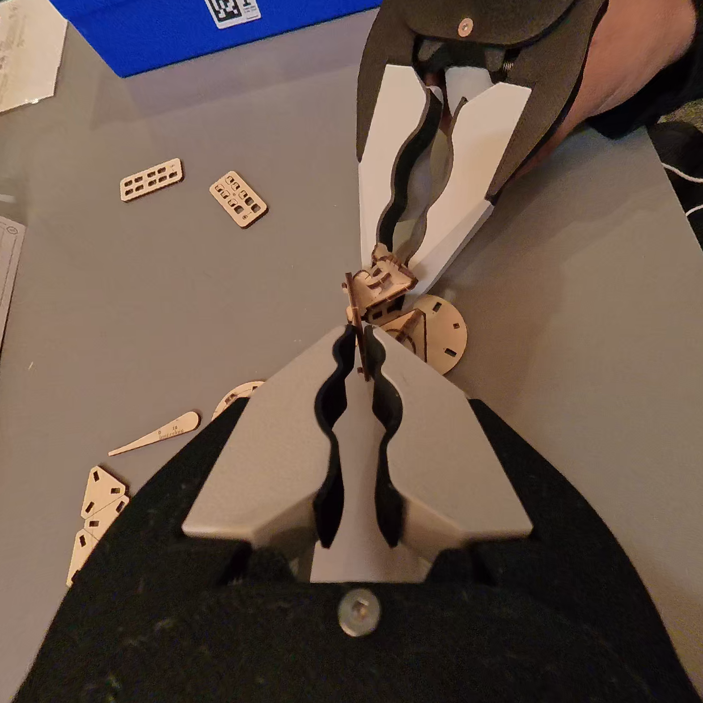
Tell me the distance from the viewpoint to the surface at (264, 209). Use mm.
approx. 268mm

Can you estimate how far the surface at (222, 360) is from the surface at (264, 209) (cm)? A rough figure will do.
approx. 11cm

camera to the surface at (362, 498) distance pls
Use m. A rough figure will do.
approx. 0.19m

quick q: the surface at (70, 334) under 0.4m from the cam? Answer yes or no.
yes

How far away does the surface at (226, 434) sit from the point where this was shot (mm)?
approx. 85mm

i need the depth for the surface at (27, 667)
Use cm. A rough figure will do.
approx. 19cm

